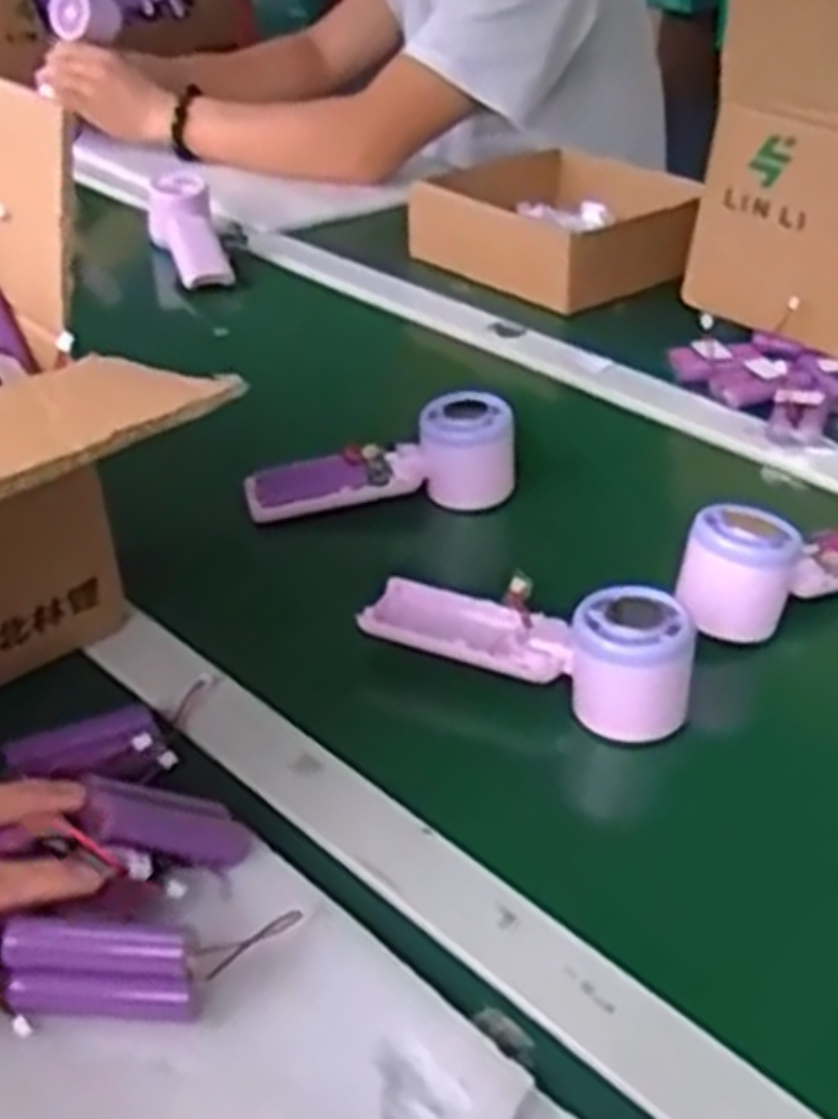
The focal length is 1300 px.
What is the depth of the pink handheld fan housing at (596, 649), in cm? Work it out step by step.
Endpoints: (358, 628), (695, 656)
Actual size ≈ 16.7 cm
Size in the image = √((695 - 358)² + (656 - 628)²) = 338 px
Depth = focal length · actual size / size in the image = 1300 · 16.7 / 338 = 64.2 cm
